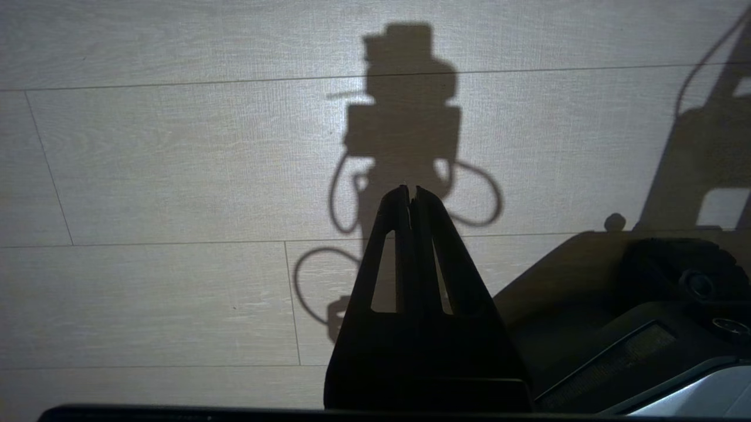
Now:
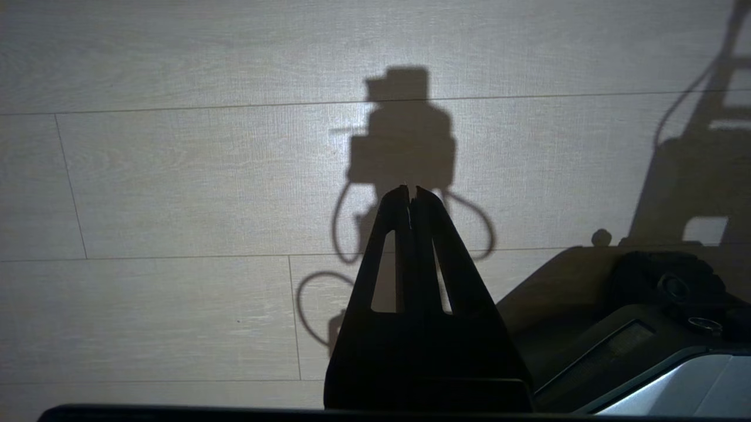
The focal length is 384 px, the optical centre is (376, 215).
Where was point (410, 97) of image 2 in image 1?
[413, 71]
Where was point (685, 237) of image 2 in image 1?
[700, 220]
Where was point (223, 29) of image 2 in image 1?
out of view
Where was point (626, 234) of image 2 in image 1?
[639, 217]
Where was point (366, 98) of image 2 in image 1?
[365, 72]
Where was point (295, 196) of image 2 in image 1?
[290, 179]
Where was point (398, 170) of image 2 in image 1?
[399, 151]
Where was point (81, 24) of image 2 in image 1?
out of view
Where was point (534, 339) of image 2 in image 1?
[540, 326]
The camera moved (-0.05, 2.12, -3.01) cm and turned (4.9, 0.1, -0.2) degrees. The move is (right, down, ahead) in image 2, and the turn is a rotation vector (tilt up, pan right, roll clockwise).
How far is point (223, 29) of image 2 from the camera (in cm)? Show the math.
Match in image 1: out of view, so can't triangulate
Depth ≈ 45.4 cm
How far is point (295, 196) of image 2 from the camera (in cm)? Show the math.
Match in image 1: (290, 179)
Lens distortion: small
Without the rotation = (290, 179) rotated by (-4.9, -0.1, 0.2) degrees = (290, 212)
Shift in y = 212 − 196 = 16 px
Pixels from centre = 212 − 215 = -3 px
Depth = (focal length × move down − pixels from centre × move ahead) / shift = (384 × 2.12 − (-3) × (-3.01)) / 16 = (814.08 − 9.03) / 16 = 805.05 / 16 = 50.3 cm
